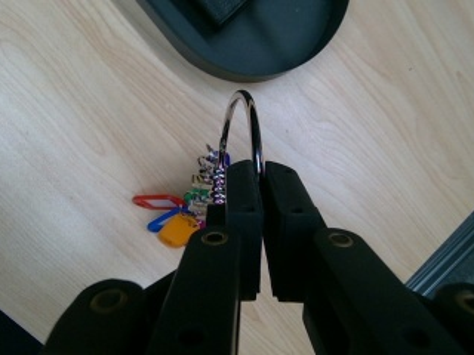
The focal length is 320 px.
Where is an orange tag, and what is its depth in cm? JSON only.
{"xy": [182, 225], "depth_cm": 25.3}
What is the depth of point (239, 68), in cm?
25.9
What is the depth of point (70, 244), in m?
0.24
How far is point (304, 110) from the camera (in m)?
0.28
